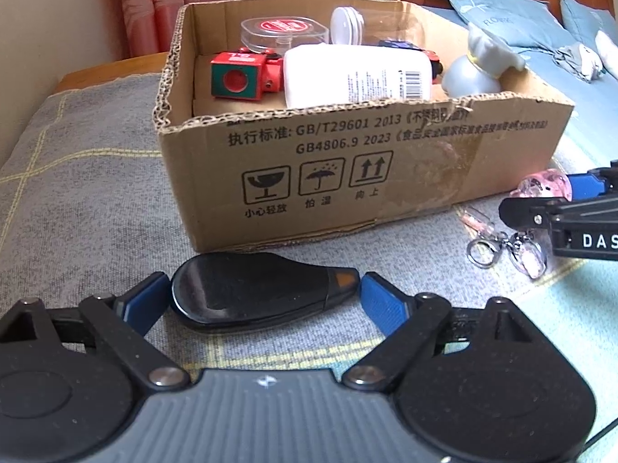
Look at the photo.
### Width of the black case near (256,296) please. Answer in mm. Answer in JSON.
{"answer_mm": 34}

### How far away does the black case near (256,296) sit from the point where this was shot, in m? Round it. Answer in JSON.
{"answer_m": 0.13}

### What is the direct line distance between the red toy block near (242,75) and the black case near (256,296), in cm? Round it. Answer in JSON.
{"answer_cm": 15}

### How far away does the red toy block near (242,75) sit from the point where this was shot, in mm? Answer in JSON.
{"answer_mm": 225}

